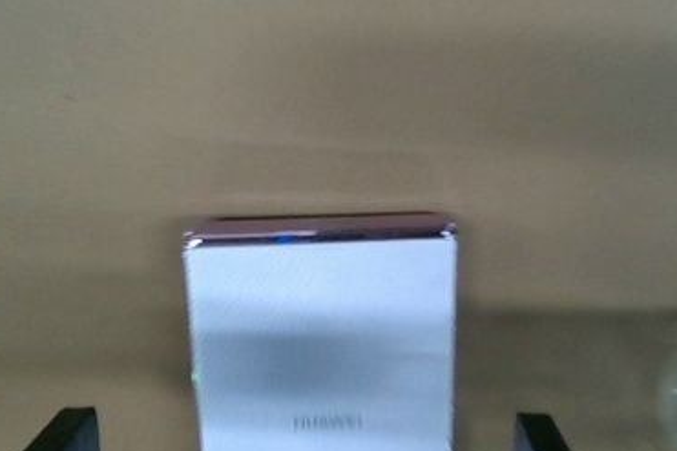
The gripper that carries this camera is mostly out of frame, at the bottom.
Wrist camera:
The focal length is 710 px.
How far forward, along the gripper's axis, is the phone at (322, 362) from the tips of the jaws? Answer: roughly 46 millimetres
